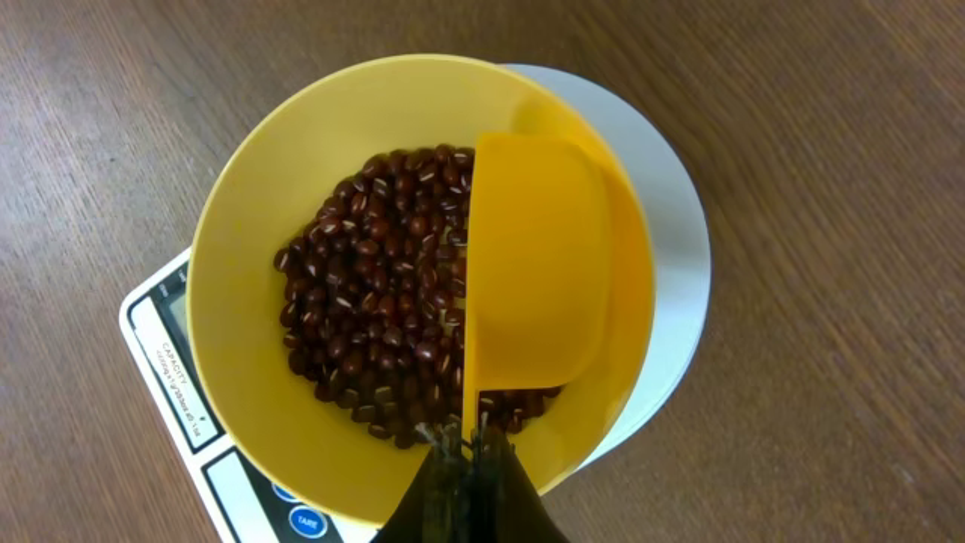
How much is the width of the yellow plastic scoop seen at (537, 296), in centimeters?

3.5 cm.

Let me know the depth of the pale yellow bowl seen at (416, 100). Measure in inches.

5.5 in.

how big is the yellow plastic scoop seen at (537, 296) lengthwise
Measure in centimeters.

6.0 cm.

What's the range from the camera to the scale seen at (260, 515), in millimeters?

184 mm.

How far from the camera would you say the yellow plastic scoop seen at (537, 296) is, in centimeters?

11.4 cm.

